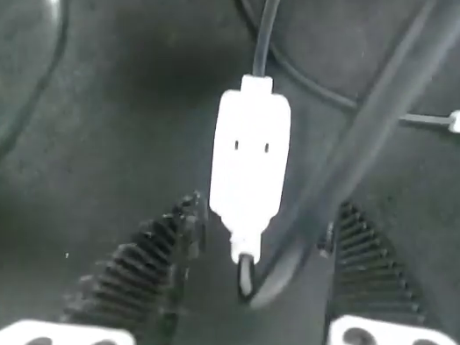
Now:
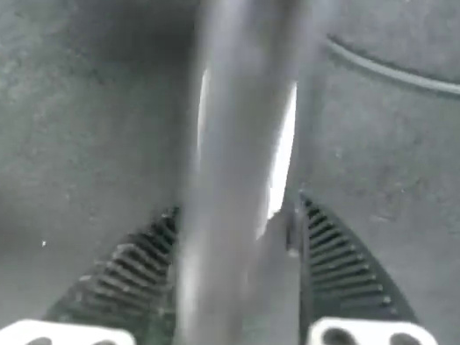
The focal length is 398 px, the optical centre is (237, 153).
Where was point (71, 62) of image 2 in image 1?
[113, 93]
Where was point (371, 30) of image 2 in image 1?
[339, 75]
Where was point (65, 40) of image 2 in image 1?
[111, 76]
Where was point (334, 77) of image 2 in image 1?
[314, 110]
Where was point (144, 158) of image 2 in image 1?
[161, 174]
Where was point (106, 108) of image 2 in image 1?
[135, 130]
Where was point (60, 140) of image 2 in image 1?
[93, 157]
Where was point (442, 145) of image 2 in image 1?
[397, 166]
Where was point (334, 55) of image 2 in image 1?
[313, 93]
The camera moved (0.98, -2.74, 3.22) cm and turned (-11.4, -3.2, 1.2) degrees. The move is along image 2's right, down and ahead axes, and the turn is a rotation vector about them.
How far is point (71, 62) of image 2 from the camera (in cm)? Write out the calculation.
In image 1: (113, 93)
Lens distortion: small
With the camera's turn undone = (113, 93) rotated by (11.4, 3.2, -1.2) degrees = (129, 13)
Shift in x = 129 - 71 = 58 px
Pixels from centre = 129 - 237 = -108 px
Depth = (focal length * move right - pixels from centre * move ahead) / shift = (398 * 0.98 - (-108) * 3.22) / 58 = (390.04 - (-347.76)) / 58 = 737.8 / 58 = 12.7 cm
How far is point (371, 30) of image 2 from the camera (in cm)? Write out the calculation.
In image 1: (339, 75)
Lens distortion: small
With the camera's turn undone = (339, 75) rotated by (11.4, 3.2, -1.2) degrees = (368, -17)
Shift in y = -17 - 30 = -47 px
Pixels from centre = -17 - 153 = -170 px
Depth = (focal length * move down - pixels from centre * move ahead) / shift = (398 * (-2.74) - (-170) * 3.22) / (-47) = (-1090.52 - (-547.4)) / (-47) = -543.12 / (-47) = 11.6 cm
